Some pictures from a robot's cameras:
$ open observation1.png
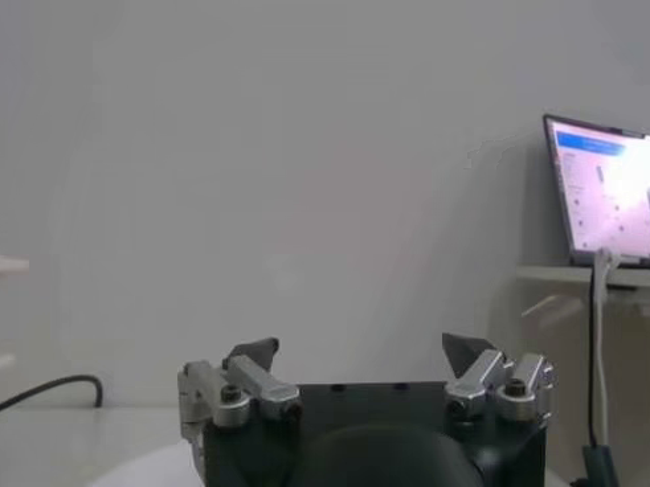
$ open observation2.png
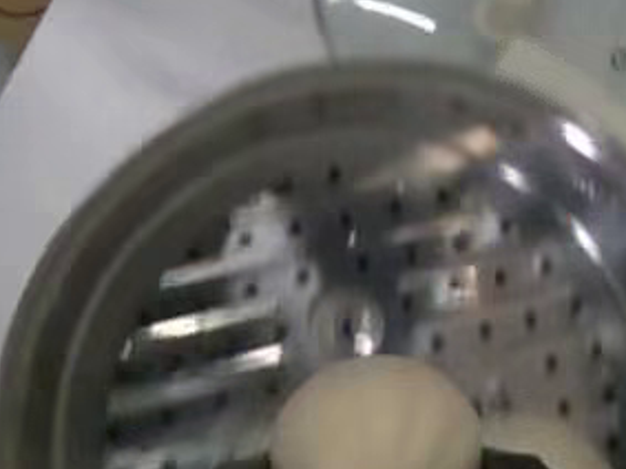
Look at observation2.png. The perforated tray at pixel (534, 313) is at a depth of 347 millimeters.
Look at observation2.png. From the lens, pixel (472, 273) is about 352 millimeters away.
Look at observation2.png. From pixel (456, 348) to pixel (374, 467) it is 125 millimeters.
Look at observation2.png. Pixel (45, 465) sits 294 millimeters from the camera.
